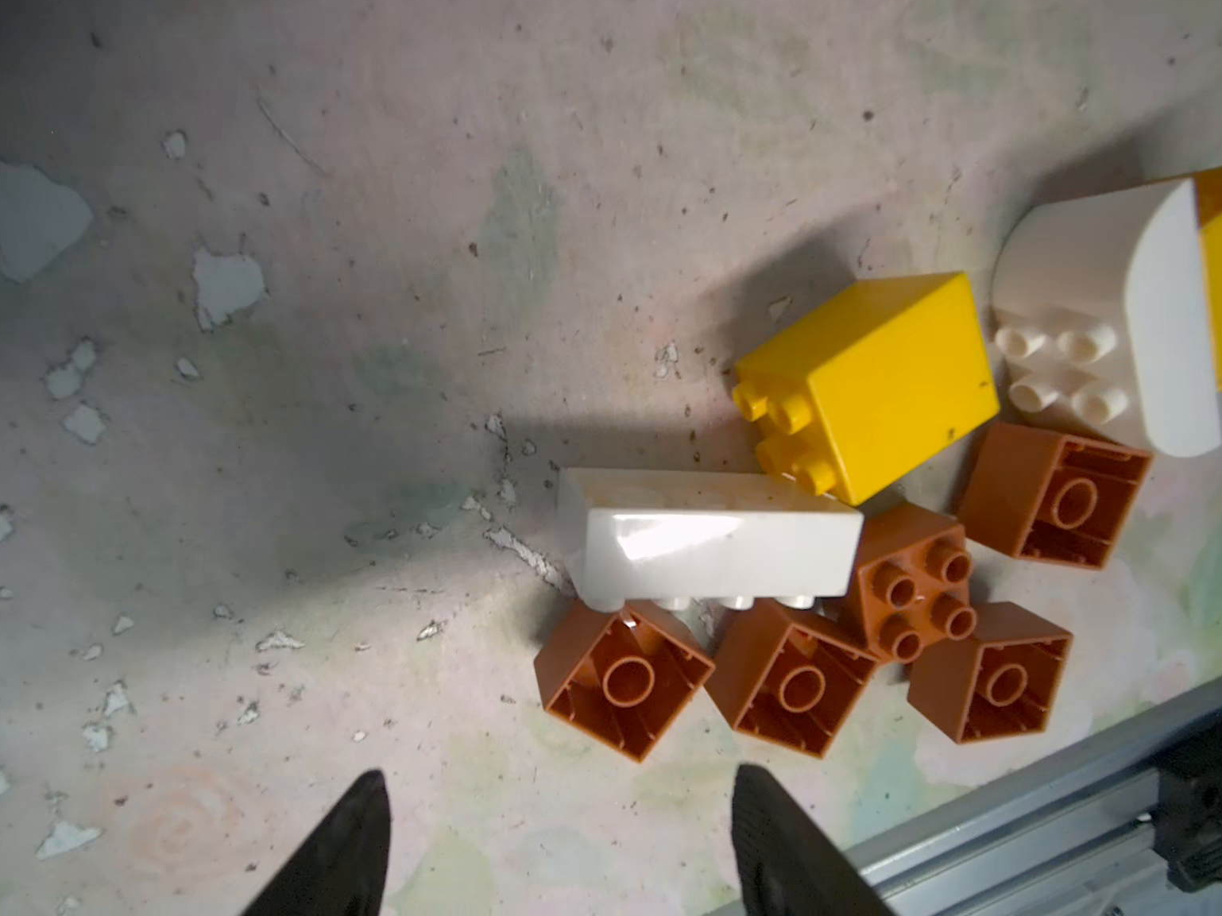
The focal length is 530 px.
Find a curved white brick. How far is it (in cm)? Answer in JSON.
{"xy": [1088, 277], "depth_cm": 12.2}
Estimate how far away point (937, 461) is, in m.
0.157
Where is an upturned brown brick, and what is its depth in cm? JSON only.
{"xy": [621, 680], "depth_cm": 13.7}
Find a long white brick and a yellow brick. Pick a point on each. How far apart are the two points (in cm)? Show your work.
Long white brick: at (709, 541), depth ≈ 11.5 cm
Yellow brick: at (882, 384), depth ≈ 11.1 cm
Gap in the image plane ≈ 4.7 cm
Depth gap = 11.5 - 11.1 = 0.4 cm
Total distance = √(gap in the image plane² + depth gap²) = √(4.7² + 0.4²) = 4.7 cm
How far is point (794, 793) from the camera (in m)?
0.183
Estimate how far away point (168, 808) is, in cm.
14.4
